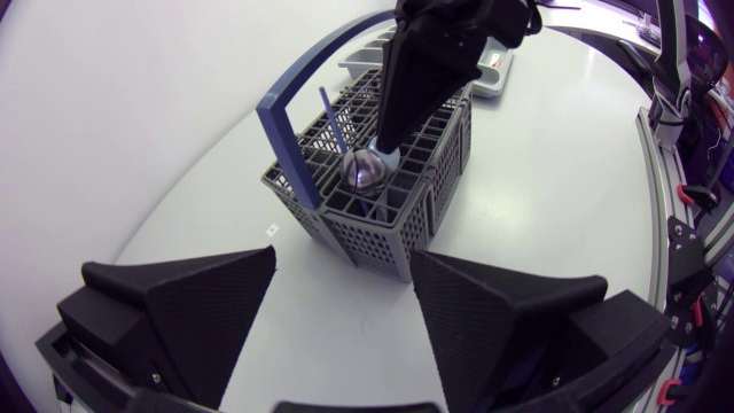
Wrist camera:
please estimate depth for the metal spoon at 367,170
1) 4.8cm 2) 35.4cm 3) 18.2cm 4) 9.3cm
3
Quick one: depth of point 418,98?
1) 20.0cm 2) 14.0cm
2
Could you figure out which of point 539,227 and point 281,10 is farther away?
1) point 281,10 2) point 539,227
1
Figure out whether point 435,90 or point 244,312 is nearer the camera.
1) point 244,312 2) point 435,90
1
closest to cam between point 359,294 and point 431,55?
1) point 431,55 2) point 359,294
1
